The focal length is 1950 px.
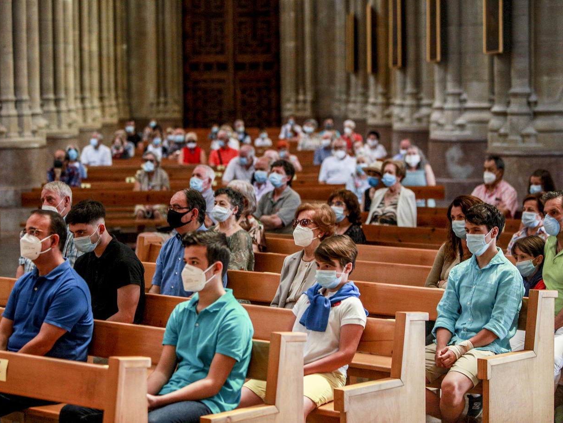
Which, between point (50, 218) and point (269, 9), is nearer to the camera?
point (50, 218)

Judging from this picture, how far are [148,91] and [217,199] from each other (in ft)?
158

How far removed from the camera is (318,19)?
6129cm

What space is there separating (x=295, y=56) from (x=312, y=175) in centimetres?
3343

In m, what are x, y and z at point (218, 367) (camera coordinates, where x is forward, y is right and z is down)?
(8.74, -0.28, 0.70)

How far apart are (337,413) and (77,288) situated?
1.47 metres

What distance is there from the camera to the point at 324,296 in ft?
33.3

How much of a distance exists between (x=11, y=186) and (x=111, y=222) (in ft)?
24.8

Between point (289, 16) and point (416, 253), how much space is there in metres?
47.5

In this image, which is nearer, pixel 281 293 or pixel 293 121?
pixel 281 293

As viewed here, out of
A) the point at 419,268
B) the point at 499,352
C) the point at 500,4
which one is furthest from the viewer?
the point at 500,4

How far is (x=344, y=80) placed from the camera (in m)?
59.9

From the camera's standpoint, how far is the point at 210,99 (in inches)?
2529

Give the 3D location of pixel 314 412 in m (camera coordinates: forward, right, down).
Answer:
(9.73, 0.17, 1.00)

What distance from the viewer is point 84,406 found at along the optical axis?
8.73 metres

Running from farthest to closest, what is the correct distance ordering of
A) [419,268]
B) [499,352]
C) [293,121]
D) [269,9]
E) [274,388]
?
[269,9], [293,121], [419,268], [499,352], [274,388]

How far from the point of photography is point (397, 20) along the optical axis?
41.8 meters

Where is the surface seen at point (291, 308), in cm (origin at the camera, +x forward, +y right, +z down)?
(1164, 6, 58)

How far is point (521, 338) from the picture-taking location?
37.1 feet

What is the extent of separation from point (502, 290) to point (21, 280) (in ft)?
8.38

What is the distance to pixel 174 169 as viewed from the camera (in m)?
32.7

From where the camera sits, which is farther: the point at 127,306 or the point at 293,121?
the point at 293,121

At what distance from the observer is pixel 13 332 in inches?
403
